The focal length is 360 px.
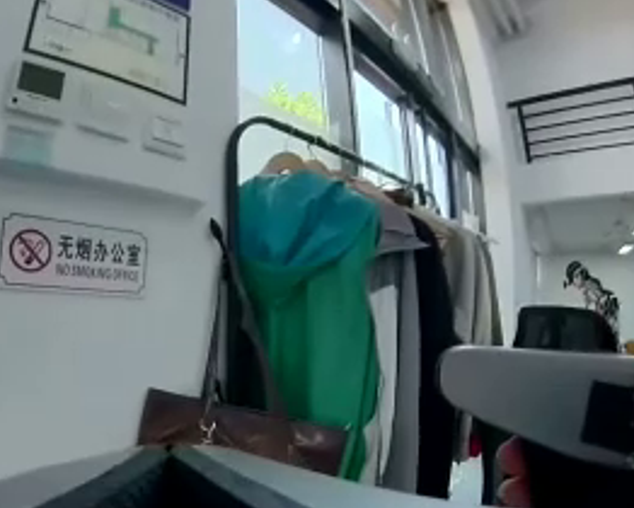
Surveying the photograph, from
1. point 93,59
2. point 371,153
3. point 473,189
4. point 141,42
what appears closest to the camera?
point 93,59

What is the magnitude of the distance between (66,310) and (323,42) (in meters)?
1.879

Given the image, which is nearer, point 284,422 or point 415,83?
point 284,422

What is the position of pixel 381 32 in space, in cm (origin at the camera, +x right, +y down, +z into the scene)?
(47.2, -134.0, 220.6)

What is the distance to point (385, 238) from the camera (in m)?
0.722

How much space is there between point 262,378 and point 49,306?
401 mm

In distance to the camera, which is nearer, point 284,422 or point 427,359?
point 284,422

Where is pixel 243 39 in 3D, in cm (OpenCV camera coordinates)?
(-24.1, -87.3, 137.0)

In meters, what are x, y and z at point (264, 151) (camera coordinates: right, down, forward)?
(-0.108, -0.233, 0.820)

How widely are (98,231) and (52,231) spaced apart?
0.252 feet

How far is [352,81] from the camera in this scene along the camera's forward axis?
5.793 feet

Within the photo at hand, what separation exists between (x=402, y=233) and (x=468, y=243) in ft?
1.504

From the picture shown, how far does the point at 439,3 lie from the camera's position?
4.509 metres

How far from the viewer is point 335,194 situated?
0.757 m

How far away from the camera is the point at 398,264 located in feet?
2.353

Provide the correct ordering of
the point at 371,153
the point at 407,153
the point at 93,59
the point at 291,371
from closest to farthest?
the point at 93,59 → the point at 291,371 → the point at 371,153 → the point at 407,153

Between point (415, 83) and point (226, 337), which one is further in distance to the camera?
point (415, 83)

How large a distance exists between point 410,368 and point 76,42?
79.0cm

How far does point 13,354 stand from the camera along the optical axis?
0.370 metres

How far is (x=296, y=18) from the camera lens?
1.699 meters

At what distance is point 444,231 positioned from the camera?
3.521ft

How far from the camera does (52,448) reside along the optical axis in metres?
0.399

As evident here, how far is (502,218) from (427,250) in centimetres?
370.2
